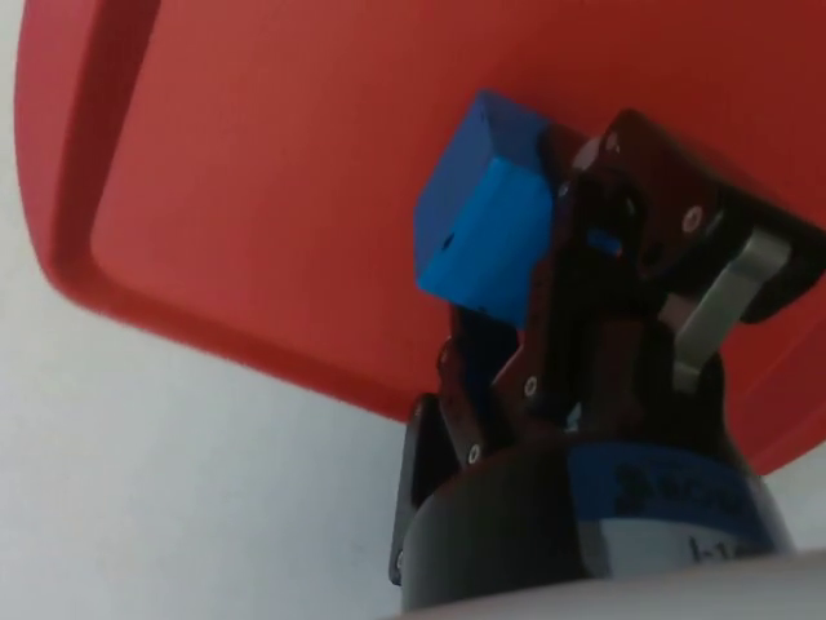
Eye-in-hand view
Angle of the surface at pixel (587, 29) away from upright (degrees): 89
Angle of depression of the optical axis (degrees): 55
